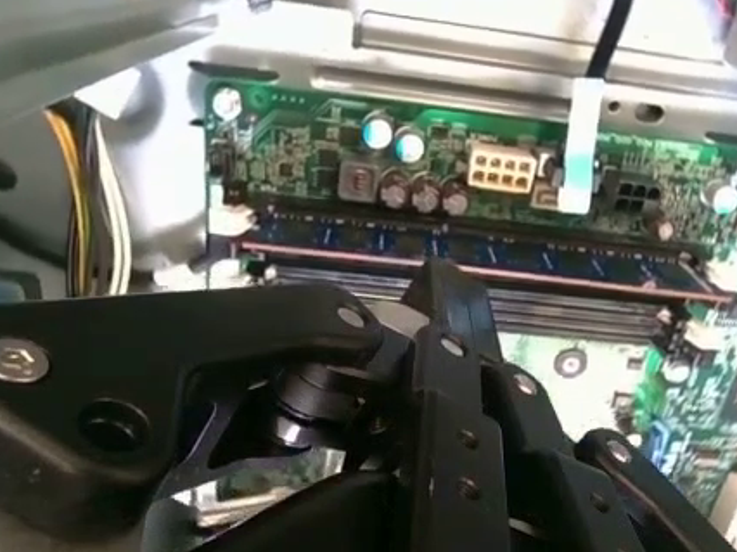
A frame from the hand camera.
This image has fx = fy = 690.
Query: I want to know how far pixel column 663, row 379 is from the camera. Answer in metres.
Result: 0.235 m
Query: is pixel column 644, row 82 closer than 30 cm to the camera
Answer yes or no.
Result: Yes
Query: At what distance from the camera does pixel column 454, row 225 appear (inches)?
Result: 8.0 in
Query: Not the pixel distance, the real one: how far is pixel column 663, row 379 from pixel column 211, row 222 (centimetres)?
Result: 16.2 cm
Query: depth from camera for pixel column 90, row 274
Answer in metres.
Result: 0.216 m
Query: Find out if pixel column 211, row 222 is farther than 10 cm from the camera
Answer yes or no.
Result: Yes
